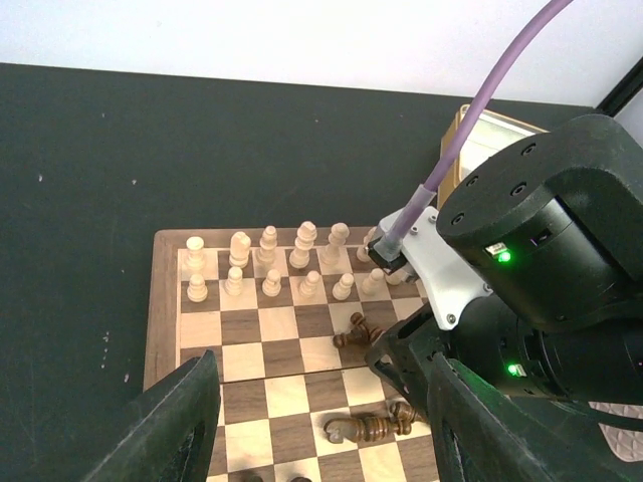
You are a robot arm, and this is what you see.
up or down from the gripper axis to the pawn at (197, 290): down
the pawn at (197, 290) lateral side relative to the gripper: left
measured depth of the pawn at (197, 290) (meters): 0.315
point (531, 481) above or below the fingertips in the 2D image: below
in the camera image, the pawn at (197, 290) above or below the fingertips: above
